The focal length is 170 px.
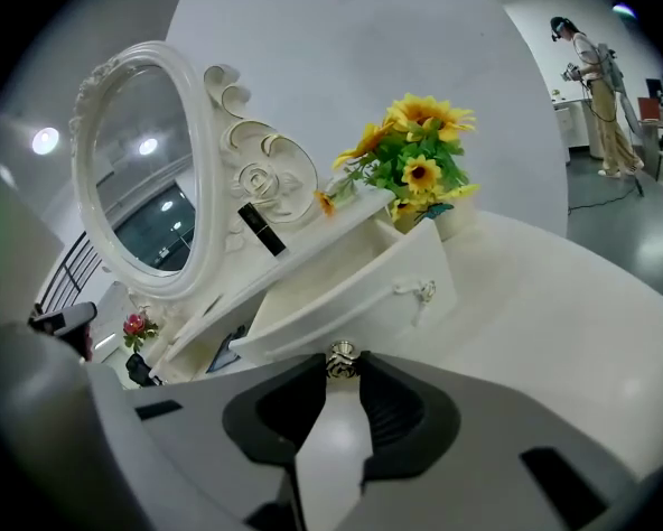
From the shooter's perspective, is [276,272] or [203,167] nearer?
[276,272]

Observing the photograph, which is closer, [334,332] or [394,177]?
[334,332]

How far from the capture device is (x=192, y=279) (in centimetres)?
30.2

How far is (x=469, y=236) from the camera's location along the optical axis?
15.4 centimetres

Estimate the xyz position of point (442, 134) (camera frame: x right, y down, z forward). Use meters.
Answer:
(0.103, -0.124, 0.118)

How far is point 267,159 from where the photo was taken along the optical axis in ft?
0.755

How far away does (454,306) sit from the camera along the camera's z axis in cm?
10.9

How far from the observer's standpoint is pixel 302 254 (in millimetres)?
155

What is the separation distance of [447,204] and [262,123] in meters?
0.272

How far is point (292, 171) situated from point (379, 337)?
0.245 meters

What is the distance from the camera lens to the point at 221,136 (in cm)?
20.3

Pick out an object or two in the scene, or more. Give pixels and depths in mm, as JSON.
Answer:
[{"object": "small metal knob", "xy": [341, 360], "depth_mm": 99}, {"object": "drawer", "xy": [349, 295], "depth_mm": 100}]

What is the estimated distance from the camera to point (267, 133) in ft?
0.695

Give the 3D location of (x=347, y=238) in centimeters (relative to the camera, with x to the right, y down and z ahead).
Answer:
(1.5, -2.5, 15.3)

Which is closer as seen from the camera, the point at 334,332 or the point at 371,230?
the point at 334,332

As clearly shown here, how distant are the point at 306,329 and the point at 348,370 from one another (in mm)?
38

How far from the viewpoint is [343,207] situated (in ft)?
0.587

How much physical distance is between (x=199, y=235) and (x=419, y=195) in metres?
0.347
